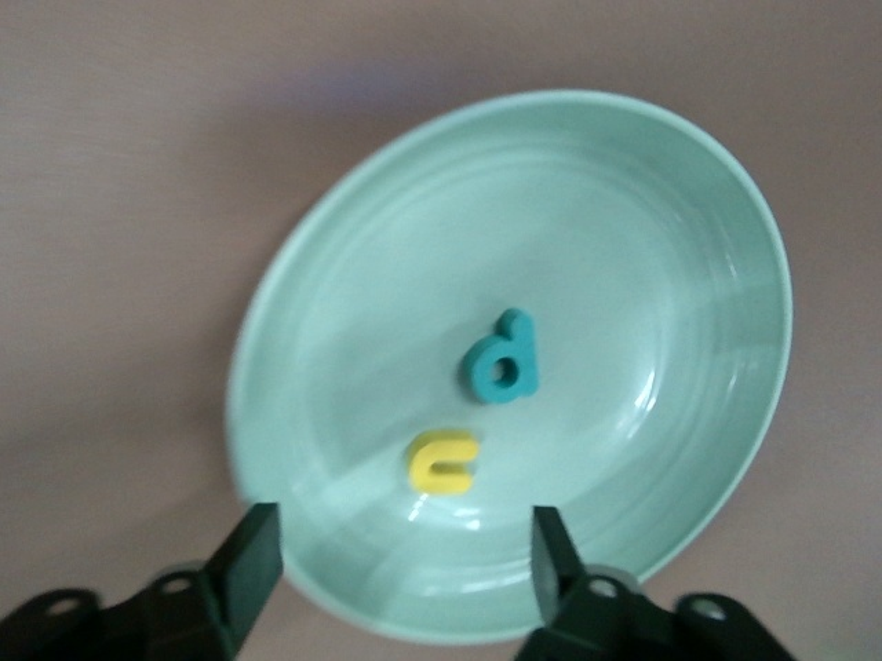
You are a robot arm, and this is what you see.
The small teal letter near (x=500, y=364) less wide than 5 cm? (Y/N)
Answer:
Y
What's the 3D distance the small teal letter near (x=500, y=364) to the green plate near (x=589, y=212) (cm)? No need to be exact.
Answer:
6 cm
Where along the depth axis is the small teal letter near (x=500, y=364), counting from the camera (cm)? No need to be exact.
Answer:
19 cm
